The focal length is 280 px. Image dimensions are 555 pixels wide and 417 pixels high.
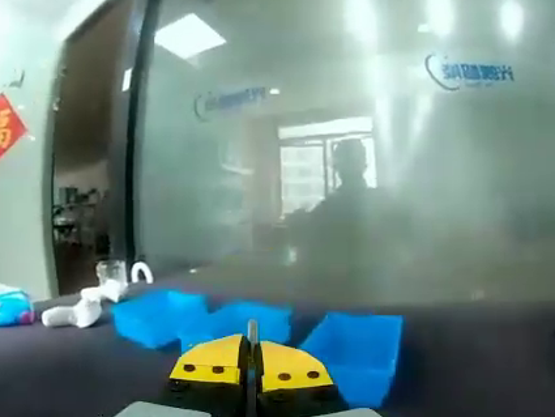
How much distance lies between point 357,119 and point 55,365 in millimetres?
738

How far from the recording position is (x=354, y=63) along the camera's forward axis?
0.578 m

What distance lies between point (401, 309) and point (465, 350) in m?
0.219

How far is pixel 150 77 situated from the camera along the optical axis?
33.37 inches

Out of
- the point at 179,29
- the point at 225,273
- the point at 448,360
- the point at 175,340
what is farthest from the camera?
the point at 179,29

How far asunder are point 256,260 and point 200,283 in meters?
0.207

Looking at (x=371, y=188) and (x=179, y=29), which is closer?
(x=371, y=188)

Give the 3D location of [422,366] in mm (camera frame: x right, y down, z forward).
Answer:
(202, 214, 297)

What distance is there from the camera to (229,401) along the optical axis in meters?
0.061

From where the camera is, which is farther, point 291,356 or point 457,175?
point 457,175

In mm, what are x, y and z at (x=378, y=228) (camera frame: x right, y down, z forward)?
(219, 42, 575)

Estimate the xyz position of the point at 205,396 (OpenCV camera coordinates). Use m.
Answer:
(-0.019, 0.053, 0.063)

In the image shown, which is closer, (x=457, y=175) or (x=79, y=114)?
(x=457, y=175)

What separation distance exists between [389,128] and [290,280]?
1.386ft

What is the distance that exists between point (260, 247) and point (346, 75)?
0.473 meters

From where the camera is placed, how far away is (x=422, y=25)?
19.75 inches

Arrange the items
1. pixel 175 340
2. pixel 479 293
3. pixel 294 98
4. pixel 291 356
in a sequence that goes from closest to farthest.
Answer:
pixel 291 356 → pixel 175 340 → pixel 479 293 → pixel 294 98

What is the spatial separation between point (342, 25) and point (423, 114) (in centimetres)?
30.4

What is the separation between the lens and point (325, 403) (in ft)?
0.203

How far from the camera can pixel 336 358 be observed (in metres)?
0.358

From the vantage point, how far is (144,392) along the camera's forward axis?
0.837 feet

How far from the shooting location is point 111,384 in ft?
0.837

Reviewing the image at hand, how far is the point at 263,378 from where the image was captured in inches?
2.95
